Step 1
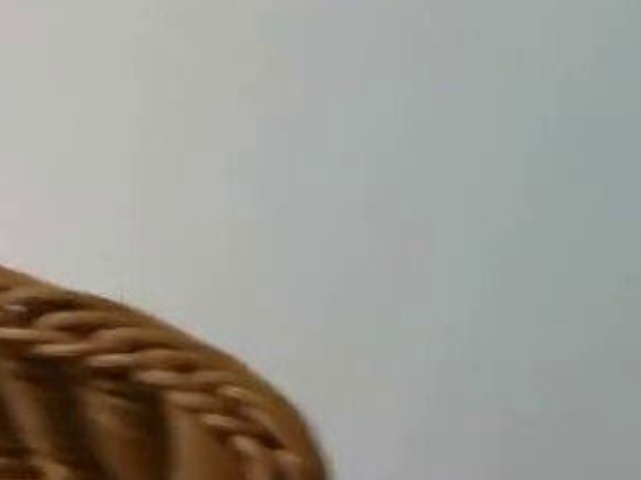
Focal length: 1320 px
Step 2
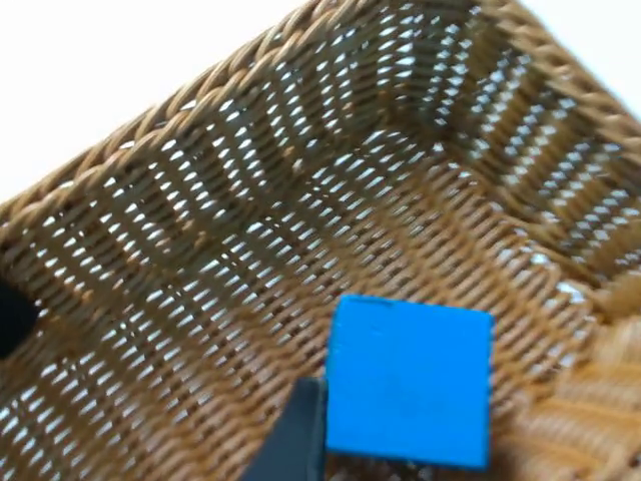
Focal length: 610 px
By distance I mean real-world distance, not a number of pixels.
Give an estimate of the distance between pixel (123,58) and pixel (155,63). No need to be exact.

23 mm

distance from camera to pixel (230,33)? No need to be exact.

438 mm

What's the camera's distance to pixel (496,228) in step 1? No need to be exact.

455 mm

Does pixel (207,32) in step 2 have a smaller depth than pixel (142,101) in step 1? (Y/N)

Y

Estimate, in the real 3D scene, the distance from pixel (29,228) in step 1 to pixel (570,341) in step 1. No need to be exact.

201 mm

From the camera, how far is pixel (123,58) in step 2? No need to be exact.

433 mm

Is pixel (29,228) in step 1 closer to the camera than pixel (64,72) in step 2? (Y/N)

N

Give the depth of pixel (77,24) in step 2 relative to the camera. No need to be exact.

443 mm

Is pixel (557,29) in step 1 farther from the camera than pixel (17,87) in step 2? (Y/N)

Y

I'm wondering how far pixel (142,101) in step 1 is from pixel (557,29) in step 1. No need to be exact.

156 mm

